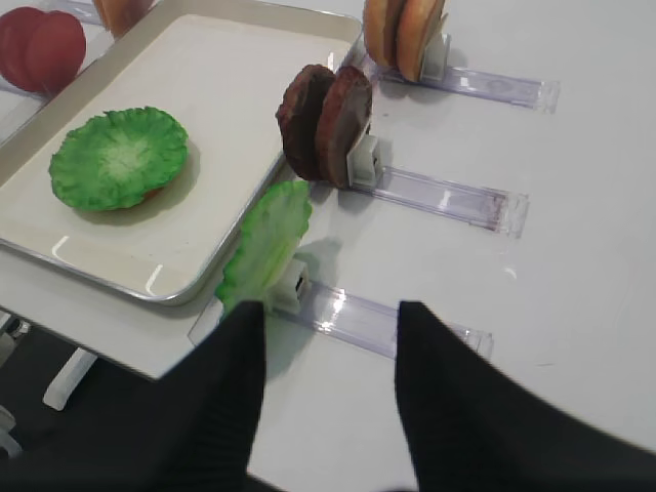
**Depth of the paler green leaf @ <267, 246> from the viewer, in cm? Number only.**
29.5

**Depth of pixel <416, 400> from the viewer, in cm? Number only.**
10.0

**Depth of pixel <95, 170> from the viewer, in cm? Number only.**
43.1

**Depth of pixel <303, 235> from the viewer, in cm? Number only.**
39.8

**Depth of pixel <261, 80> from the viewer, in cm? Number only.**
52.0

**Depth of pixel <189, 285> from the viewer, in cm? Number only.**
34.7

